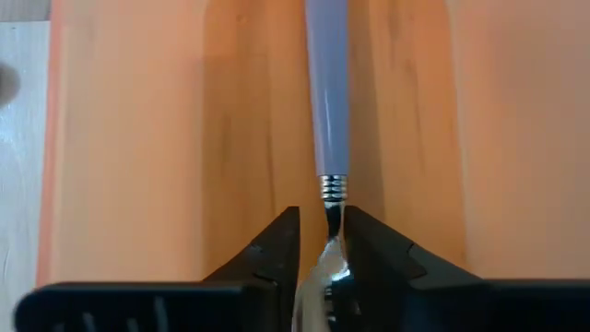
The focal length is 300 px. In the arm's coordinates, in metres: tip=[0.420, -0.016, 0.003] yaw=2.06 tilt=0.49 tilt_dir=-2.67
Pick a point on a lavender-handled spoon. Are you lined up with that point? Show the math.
Lavender-handled spoon: pixel (327, 103)
Going straight down, the gripper lands at: (322, 219)
Gap right in the image ≈ 0.001 m
Gap up in the image ≈ 0.042 m
Image right, in the arm's axes = (cos(yaw), sin(yaw)) = (cos(2.06), sin(2.06)) = (-0.470, 0.883)
Image up, in the arm's axes = (-sin(yaw), cos(yaw)) = (-0.883, -0.470)
Move = gap right · image right + gap up · image up = 0.001 · (-0.470, 0.883) + 0.042 · (-0.883, -0.470) = (-0.038, -0.019) m
New position = tip + move = (0.420, -0.016) + (-0.038, -0.019) = (0.382, -0.035) m
Length of the move = √((-0.038)² + (-0.019)²) = 0.042 m
Lined up (within 0.02 m)? 0.042 ≥ 0.02, so no
